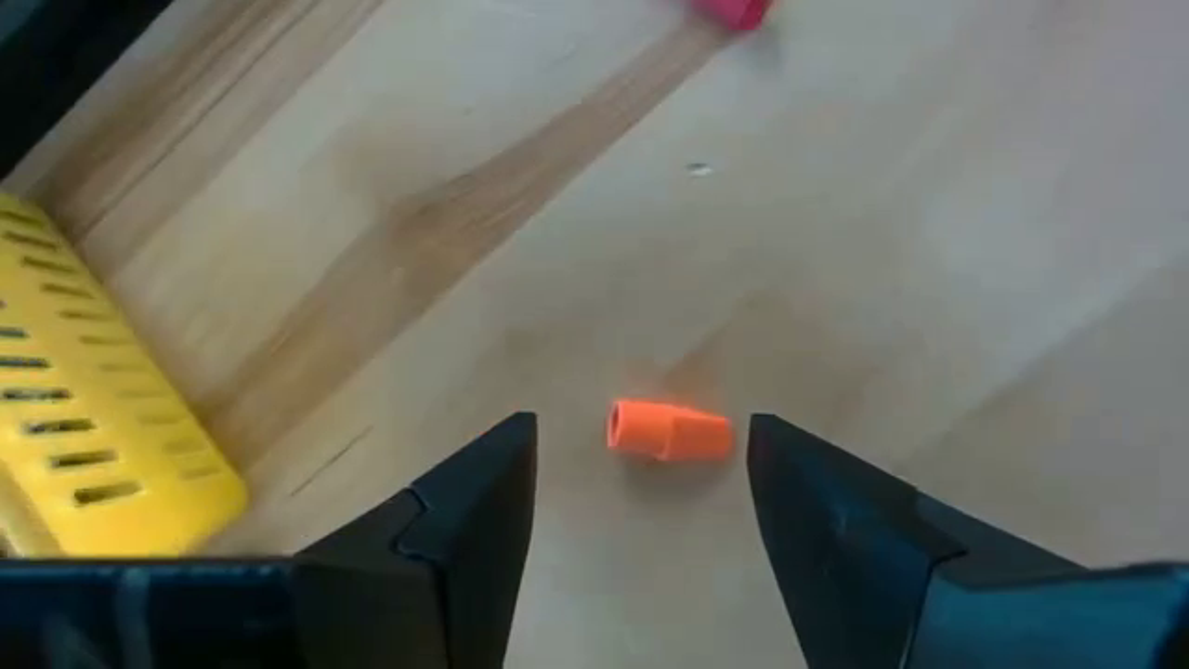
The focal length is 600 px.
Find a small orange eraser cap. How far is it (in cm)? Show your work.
Pixel: (669, 432)
Endpoints: (606, 423), (735, 442)
Size in pixels = √((735 - 606)² + (442 - 423)²) = 130 px
Actual size ≈ 2.7 cm
Distance = focal length · actual size / size in pixels = 600 · 2.7 / 130 = 12.5 cm
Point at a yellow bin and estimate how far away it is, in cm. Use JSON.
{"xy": [84, 398], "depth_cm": 12.0}
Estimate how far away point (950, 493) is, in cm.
12.0
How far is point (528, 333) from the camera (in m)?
0.131
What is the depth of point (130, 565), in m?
0.034
